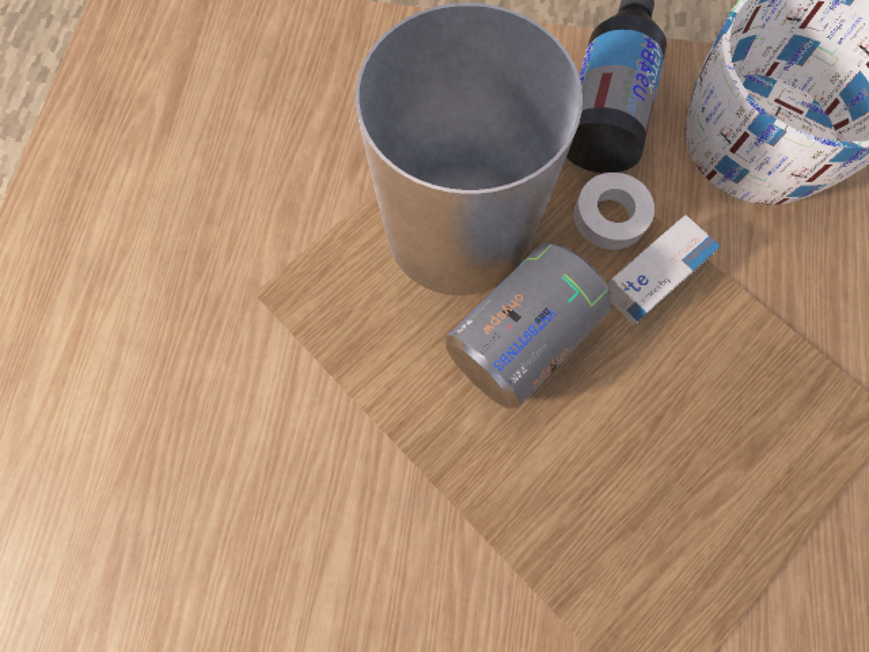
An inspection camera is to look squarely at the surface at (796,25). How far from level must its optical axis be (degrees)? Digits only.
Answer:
5
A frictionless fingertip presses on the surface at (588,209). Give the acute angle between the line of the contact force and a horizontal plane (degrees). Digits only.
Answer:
89
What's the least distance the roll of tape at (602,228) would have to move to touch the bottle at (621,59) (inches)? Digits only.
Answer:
0.3
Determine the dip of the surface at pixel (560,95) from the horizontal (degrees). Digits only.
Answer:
89
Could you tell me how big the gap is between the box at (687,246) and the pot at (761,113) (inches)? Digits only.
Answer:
2.2
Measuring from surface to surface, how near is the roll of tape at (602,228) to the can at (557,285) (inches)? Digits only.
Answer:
1.9
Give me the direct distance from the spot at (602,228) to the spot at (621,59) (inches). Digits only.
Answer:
5.4
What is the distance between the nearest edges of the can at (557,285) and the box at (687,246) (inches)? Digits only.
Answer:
0.8
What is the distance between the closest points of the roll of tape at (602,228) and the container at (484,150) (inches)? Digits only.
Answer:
1.4
